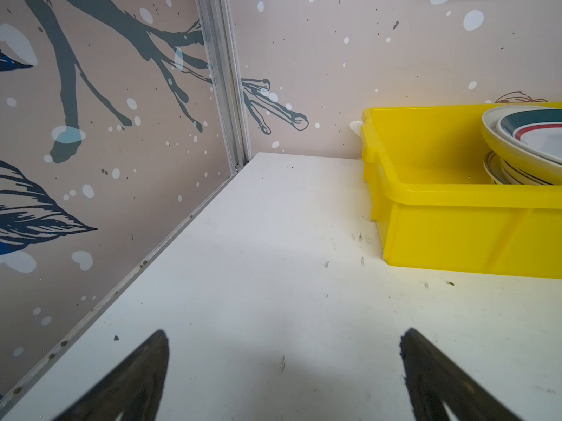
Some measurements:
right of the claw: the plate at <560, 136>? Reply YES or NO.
YES
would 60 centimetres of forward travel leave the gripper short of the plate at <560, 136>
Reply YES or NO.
NO
